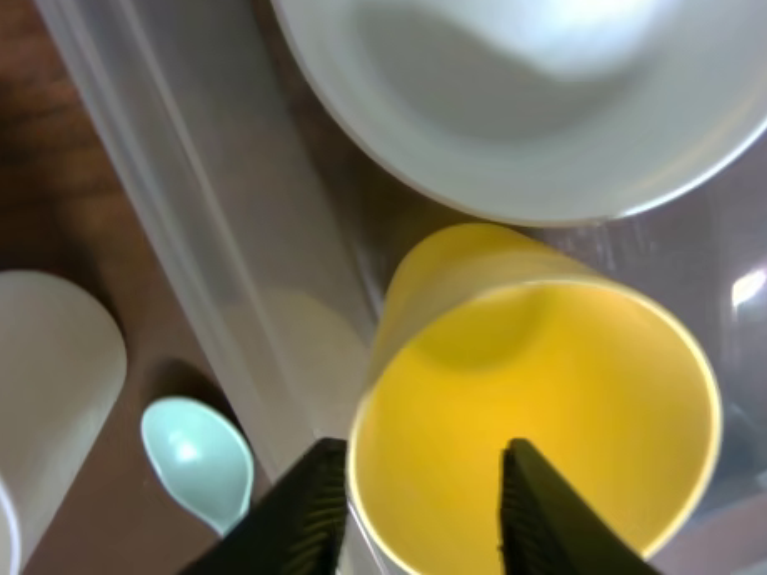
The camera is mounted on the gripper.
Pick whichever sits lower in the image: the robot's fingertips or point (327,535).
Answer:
point (327,535)
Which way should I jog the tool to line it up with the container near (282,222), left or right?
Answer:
left
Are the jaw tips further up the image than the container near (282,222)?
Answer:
no
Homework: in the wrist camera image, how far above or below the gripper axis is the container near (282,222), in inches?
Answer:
up 0.4
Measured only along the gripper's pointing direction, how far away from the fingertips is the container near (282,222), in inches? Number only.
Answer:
3.8
